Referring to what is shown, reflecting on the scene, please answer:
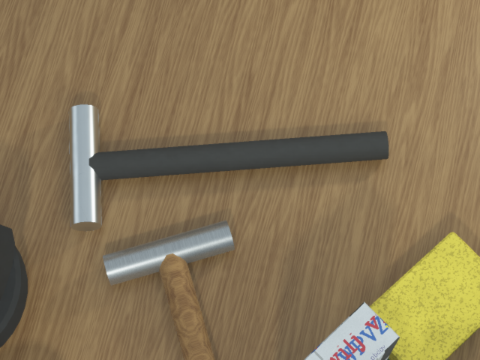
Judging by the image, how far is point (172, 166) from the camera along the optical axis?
37.12 inches

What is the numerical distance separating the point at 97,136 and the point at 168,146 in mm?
64

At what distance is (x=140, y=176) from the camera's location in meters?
0.950

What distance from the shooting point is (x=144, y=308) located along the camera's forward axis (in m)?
0.922

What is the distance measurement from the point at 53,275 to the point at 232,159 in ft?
0.607

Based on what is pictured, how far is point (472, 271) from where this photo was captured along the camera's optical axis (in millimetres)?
892

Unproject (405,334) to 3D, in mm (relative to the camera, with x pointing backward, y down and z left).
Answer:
(-875, 125, -134)

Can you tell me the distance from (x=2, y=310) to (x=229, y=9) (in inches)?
13.88

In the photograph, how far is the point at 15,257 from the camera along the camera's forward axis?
90.5 cm

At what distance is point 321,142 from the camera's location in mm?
944

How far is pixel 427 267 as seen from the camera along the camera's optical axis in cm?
89.4

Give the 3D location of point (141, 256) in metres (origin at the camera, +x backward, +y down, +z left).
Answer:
(-0.910, 0.065, 0.083)

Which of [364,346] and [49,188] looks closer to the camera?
[364,346]

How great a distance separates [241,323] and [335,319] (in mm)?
80

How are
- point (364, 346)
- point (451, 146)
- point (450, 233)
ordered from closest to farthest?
point (364, 346) → point (450, 233) → point (451, 146)

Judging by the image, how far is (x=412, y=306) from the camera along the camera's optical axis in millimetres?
883
